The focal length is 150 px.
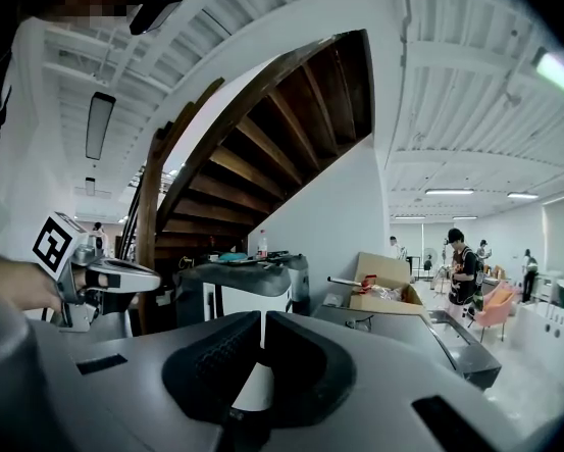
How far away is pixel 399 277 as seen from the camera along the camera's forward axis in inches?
52.87

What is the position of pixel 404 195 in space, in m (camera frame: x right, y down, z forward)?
(3.411, -0.872, 3.716)

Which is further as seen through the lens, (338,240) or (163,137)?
(338,240)

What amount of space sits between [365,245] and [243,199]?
1444 millimetres

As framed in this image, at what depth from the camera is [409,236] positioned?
516.4cm

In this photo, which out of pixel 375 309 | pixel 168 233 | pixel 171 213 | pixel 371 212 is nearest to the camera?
pixel 375 309

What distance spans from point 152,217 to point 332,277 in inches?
78.61

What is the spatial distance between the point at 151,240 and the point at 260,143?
1.242 metres

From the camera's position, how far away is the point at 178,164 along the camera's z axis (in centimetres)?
123.6

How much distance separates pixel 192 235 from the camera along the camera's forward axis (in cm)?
161.6

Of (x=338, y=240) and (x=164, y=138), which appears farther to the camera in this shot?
(x=338, y=240)

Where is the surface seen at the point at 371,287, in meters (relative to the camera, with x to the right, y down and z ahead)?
(0.682, 0.449, 1.033)

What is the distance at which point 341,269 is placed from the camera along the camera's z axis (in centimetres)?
171.6

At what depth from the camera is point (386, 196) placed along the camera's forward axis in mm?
1941

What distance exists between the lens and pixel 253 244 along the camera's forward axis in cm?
220.8

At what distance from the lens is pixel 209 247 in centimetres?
159.6

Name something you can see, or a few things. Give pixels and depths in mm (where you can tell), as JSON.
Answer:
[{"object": "open cardboard box", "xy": [381, 277], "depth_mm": 1401}, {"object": "bottle", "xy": [262, 241], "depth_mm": 1029}, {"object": "wooden stair", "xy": [279, 144], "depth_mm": 1315}, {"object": "person", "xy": [463, 266]}, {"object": "machine", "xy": [239, 282], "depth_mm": 679}]

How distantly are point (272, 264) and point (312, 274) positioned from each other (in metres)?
1.096
